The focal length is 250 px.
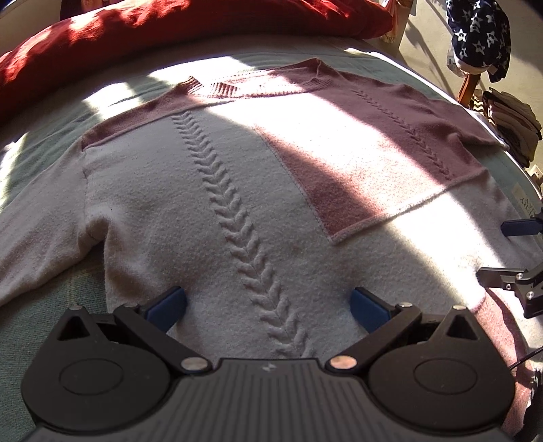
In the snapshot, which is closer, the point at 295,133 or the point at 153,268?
the point at 153,268

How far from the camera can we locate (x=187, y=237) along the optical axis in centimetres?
15.8

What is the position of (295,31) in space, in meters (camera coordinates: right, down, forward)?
(0.068, -0.501, 0.497)

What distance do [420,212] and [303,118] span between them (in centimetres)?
14.7

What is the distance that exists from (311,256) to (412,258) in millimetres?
77

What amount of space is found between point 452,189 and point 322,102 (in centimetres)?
17.5

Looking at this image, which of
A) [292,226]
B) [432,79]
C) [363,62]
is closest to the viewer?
[292,226]

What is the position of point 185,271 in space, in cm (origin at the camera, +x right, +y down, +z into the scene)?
(-5.0, 2.5, 14.5)

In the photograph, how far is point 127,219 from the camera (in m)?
0.156

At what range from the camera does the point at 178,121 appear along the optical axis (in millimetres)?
236

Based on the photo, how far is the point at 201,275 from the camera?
0.476ft

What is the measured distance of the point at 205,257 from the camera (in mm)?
152

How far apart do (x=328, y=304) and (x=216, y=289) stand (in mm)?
66

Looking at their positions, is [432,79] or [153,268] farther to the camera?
[432,79]

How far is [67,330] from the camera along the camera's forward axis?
64 mm

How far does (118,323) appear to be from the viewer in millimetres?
78

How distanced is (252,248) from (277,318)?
0.046m

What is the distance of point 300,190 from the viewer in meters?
0.182

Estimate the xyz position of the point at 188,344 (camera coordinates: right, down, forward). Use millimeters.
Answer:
(-44, 63, 123)

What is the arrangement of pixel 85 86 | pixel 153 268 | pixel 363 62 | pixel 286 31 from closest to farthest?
1. pixel 153 268
2. pixel 85 86
3. pixel 363 62
4. pixel 286 31

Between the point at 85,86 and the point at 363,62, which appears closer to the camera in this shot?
the point at 85,86

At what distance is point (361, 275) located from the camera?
0.496 feet

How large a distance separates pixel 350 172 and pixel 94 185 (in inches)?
8.41
